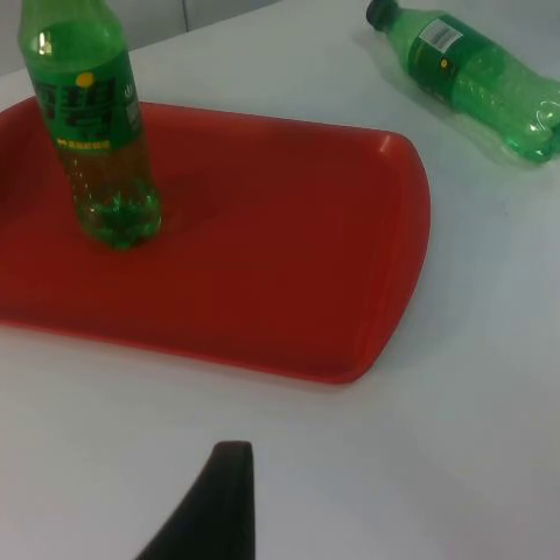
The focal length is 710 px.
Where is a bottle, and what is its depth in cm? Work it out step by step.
Pixel: (72, 41)
Endpoints: (49, 133), (137, 104)
Size in pixels = √((137 − 49)² + (133 − 104)²) = 93 px
Physical size ≈ 6.0 cm
Distance = focal length × physical size ÷ size in pixels = 710 × 6.0 ÷ 93 = 45.8 cm
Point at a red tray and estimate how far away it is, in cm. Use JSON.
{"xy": [282, 267], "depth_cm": 52.6}
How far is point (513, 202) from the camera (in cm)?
56.6
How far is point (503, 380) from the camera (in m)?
0.460
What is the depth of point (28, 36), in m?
0.423
